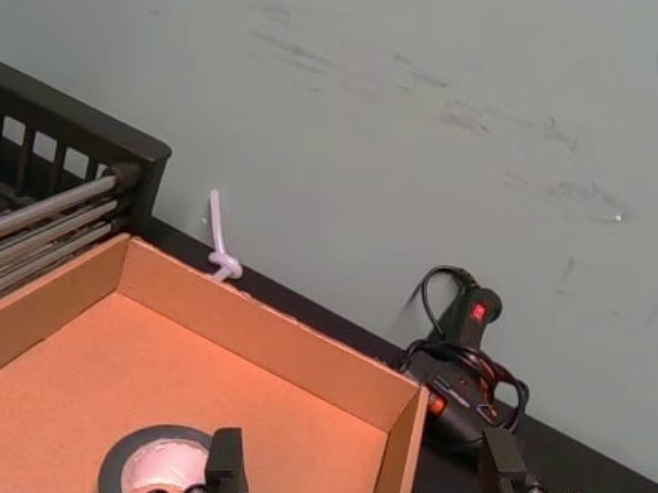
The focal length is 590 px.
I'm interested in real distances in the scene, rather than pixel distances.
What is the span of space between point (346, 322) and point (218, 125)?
0.567 ft

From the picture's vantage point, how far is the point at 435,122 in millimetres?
387

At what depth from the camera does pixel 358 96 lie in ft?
1.302

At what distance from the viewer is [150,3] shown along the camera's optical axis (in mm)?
424

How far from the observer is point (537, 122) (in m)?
0.368

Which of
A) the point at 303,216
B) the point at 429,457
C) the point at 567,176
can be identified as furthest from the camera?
the point at 303,216

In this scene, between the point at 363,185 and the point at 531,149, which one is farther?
the point at 363,185

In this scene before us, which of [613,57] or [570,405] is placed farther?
[570,405]

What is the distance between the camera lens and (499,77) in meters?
0.367

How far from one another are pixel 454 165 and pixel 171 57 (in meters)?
0.217

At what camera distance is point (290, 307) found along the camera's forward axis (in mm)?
426

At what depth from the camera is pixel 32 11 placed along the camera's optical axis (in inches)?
17.98

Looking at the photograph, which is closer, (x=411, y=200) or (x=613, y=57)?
(x=613, y=57)

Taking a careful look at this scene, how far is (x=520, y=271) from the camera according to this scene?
40.0cm

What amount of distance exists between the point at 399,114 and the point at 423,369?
16.7 cm

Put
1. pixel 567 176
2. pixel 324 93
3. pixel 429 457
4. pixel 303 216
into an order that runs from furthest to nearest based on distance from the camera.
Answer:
pixel 303 216 → pixel 324 93 → pixel 567 176 → pixel 429 457

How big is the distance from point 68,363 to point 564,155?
12.26 inches

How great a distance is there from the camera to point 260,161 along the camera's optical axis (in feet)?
1.420

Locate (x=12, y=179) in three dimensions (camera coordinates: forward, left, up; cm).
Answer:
(38.4, 20.3, 4.3)

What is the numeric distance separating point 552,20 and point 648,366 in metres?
0.236

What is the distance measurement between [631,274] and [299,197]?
23.2 centimetres

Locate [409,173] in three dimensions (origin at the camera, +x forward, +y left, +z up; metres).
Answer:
(0.402, -0.055, 0.050)

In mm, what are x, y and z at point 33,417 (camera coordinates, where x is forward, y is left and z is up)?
(263, 132, -77)
